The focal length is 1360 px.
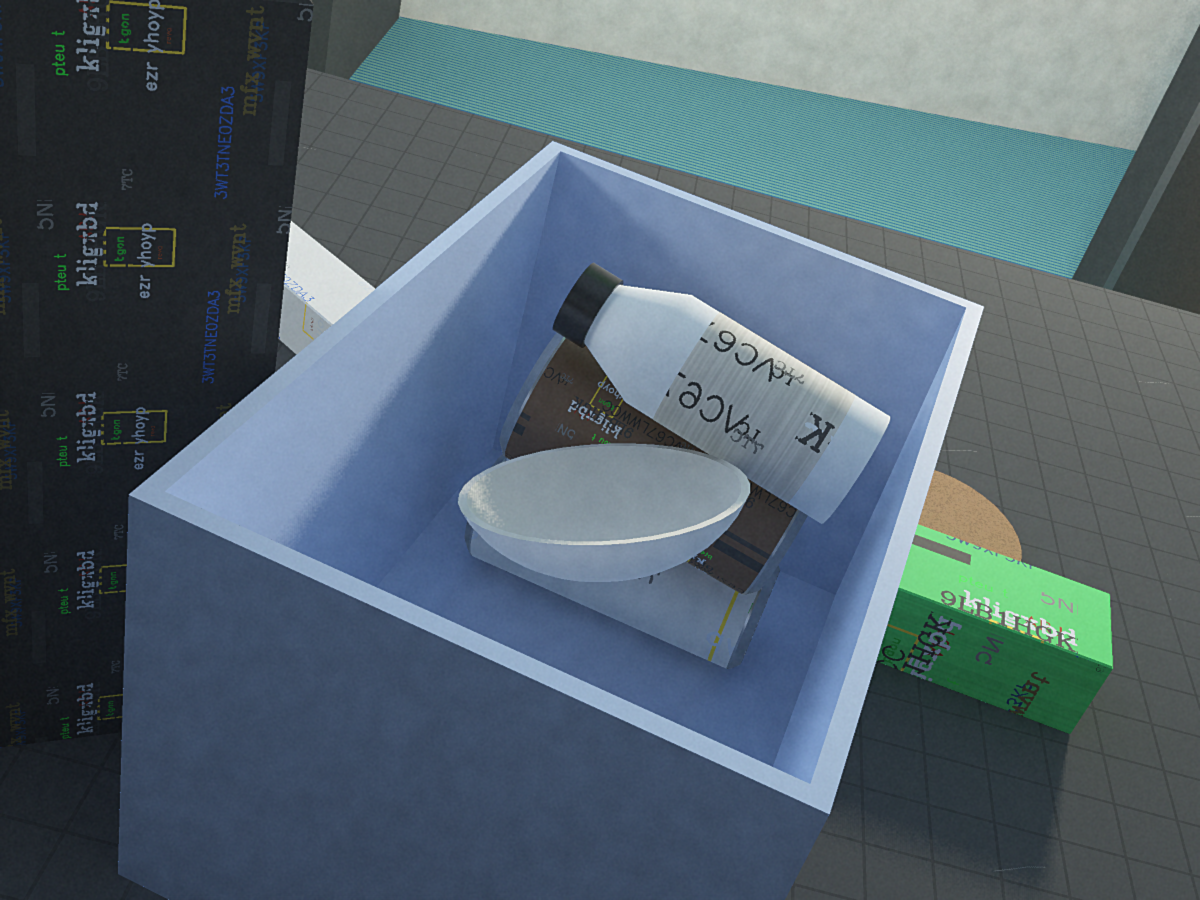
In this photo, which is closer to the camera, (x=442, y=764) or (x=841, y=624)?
(x=442, y=764)

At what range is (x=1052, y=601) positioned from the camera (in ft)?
2.06

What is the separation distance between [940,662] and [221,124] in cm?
40.8

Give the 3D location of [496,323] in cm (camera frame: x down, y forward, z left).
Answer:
(-5.7, 60.8, 4.6)

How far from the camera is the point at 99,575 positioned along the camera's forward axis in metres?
0.46

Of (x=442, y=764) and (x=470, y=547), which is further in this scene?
(x=470, y=547)

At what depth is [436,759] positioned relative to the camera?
14.66 inches

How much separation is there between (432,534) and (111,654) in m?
0.18

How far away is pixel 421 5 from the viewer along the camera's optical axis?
11.416 ft

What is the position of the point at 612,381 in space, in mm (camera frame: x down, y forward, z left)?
(-26, 510, -5)

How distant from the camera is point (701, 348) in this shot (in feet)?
1.60

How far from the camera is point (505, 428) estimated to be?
21.34 inches

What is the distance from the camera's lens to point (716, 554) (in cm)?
53.3

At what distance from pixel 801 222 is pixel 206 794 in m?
0.69

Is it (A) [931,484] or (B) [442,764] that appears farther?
(A) [931,484]

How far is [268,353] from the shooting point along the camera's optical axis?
0.42 metres

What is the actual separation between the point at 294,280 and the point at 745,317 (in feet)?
0.83
